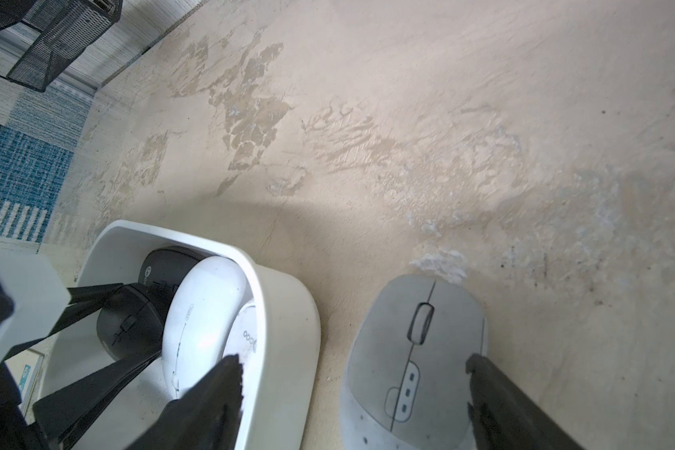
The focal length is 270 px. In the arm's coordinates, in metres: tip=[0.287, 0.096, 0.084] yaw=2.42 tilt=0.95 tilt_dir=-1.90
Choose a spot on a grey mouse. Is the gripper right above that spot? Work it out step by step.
Grey mouse: pixel (405, 397)
Spot straight below the gripper: (393, 366)
Error right in the picture ≈ 0.005 m
Error up in the picture ≈ -0.010 m
Picture right, in the arm's axes = (cos(yaw), sin(yaw)) = (cos(2.42), sin(2.42)) = (-0.751, 0.661)
Picture up, in the arm's axes = (-sin(yaw), cos(yaw)) = (-0.661, -0.751)
Move = error right × picture right + error up × picture up = 0.005 × (-0.751, 0.661) + (-0.010) × (-0.661, -0.751) = (0.003, 0.011) m
New position = tip + move = (0.287, 0.096) + (0.003, 0.011) = (0.290, 0.107) m
Distance to move = √(0.003² + 0.011²) = 0.011 m
Lined up (within 0.02 m)? 0.011 < 0.02, so yes
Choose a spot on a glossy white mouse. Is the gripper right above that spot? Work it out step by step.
Glossy white mouse: pixel (211, 294)
Spot straight below the gripper: (393, 366)
Error right in the picture ≈ -0.141 m
Error up in the picture ≈ 0.038 m
Picture right, in the arm's axes = (cos(yaw), sin(yaw)) = (cos(2.42), sin(2.42)) = (-0.751, 0.661)
Picture up, in the arm's axes = (-sin(yaw), cos(yaw)) = (-0.661, -0.751)
Move = error right × picture right + error up × picture up = -0.141 × (-0.751, 0.661) + 0.038 × (-0.661, -0.751) = (0.081, -0.122) m
New position = tip + move = (0.287, 0.096) + (0.081, -0.122) = (0.368, -0.026) m
Distance to move = √(0.081² + (-0.122)²) = 0.146 m
Lined up (within 0.02 m)? 0.146 ≥ 0.02, so no
